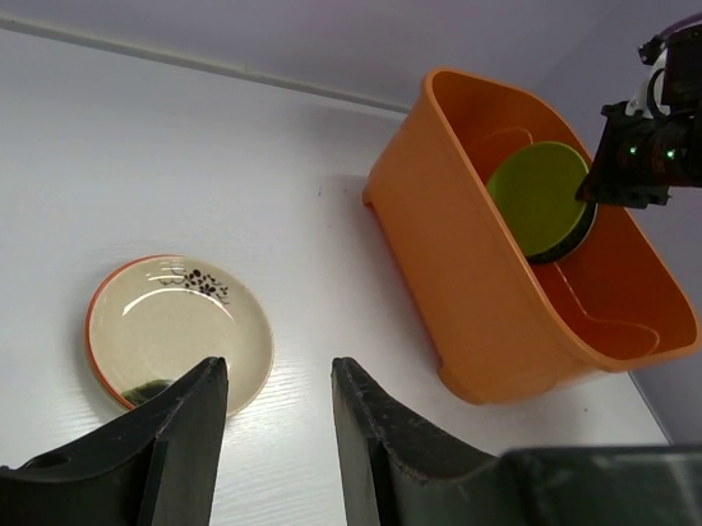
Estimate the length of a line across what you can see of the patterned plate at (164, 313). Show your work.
Physical size ≈ 15.6 cm
Edges: (85, 327), (271, 339)
Size in the image = sqrt((271 - 85)^2 + (339 - 327)^2) = 186 px
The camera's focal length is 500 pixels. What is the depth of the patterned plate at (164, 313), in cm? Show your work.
Distance from the camera = focal length * physical size / size in the image = 500 * 15.6 / 186 = 41.9 cm
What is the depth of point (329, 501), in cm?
42.1
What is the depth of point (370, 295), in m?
0.57
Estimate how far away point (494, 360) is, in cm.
48.9
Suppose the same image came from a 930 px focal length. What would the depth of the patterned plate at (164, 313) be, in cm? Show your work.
Distance from the camera = focal length * physical size / size in the image = 930 * 15.6 / 186 = 78.0 cm
